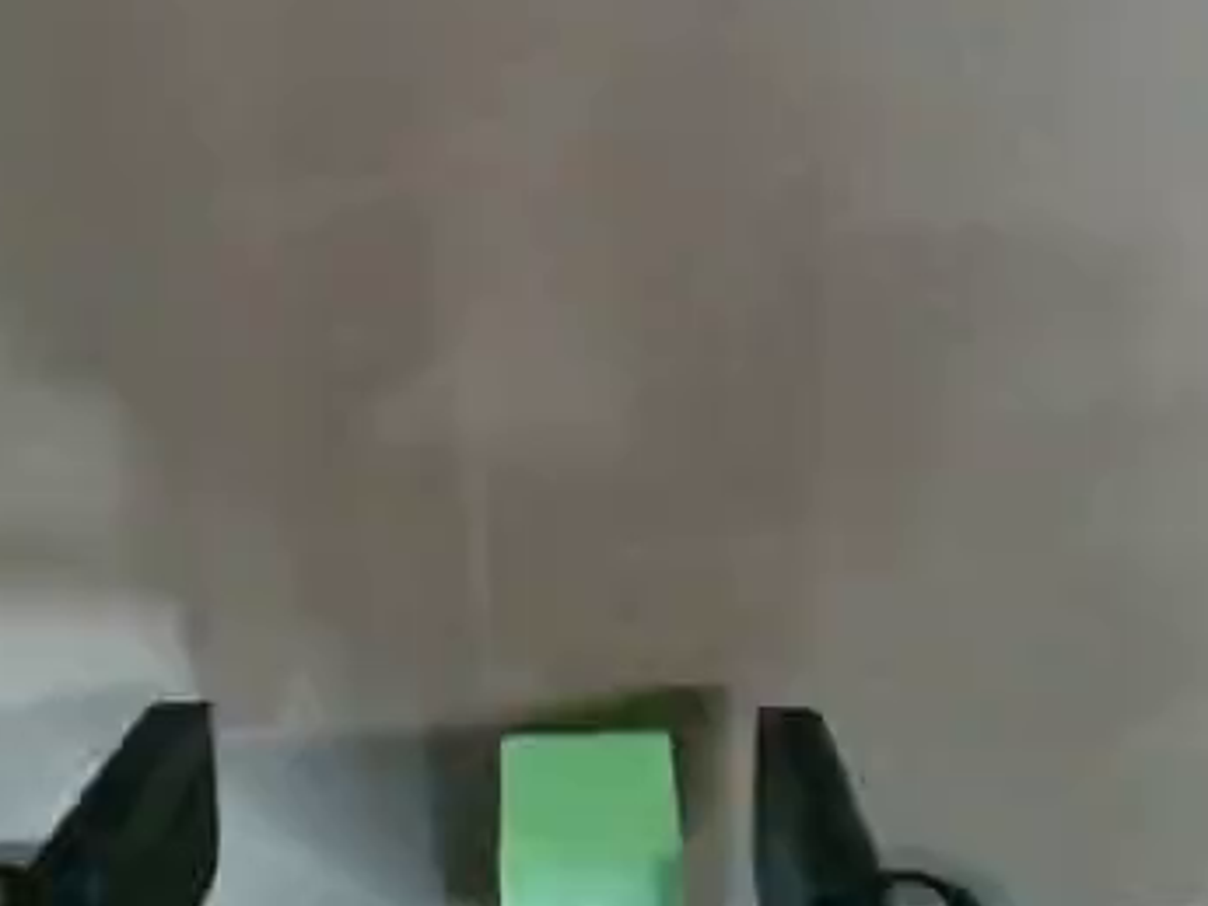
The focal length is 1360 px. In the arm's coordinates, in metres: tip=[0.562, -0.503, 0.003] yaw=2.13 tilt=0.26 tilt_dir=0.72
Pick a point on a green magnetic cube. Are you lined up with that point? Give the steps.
Green magnetic cube: pixel (593, 806)
Going straight down, the gripper lands at: (490, 760)
Error right in the image ~ 0.011 m
Error up in the image ~ 0.004 m
Image right, in the arm's axes = (cos(yaw), sin(yaw)) = (cos(2.13), sin(2.13)) = (-0.531, 0.848)
Image up, in the arm's axes = (-sin(yaw), cos(yaw)) = (-0.848, -0.531)
Move = error right * image right + error up * image up = 0.011 * (-0.531, 0.848) + 0.004 * (-0.848, -0.531) = (-0.009, 0.007) m
Goal = tip + move = (0.562, -0.503) + (-0.009, 0.007) = (0.553, -0.496) m
Length of the move = sqrt((-0.009)**2 + 0.007**2) = 0.011 m
Lined up (within 0.02 m)? 0.011 < 0.02, so yes
